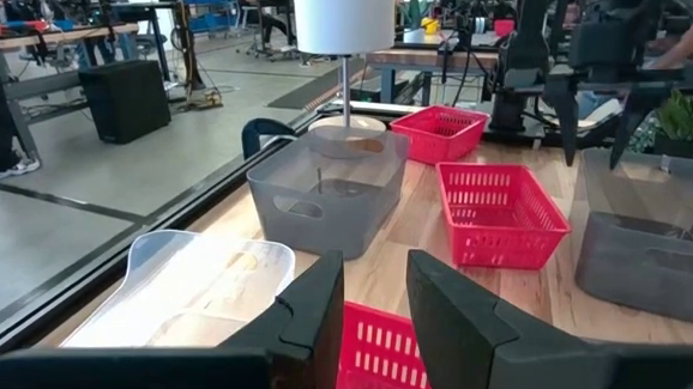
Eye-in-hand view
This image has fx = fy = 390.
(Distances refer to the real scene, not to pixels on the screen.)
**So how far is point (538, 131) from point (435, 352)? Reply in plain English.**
Point (538, 131) and point (435, 352) sit about 0.683 metres from each other.

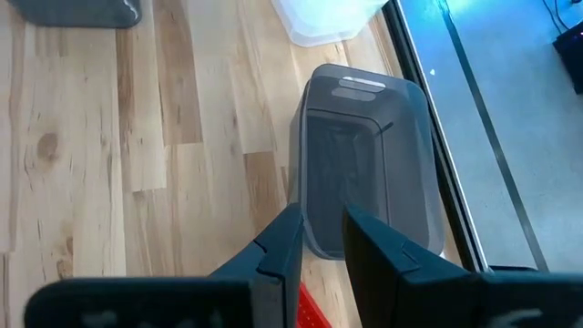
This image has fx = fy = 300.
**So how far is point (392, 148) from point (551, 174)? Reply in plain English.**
Point (392, 148) and point (551, 174) sit about 2.104 metres from each other.

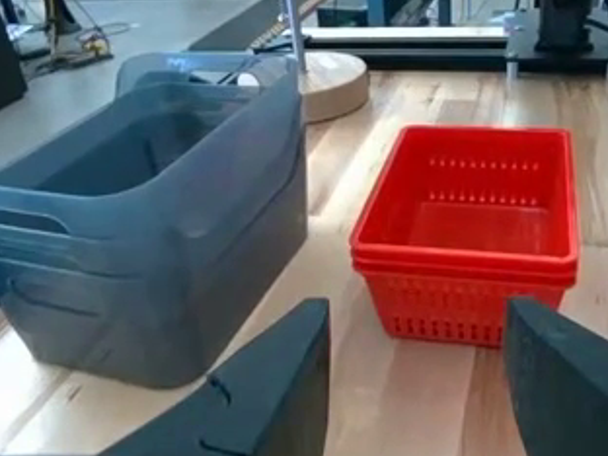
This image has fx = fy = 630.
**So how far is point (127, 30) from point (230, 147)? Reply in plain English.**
Point (127, 30) and point (230, 147) sit about 3.747 metres from each other.

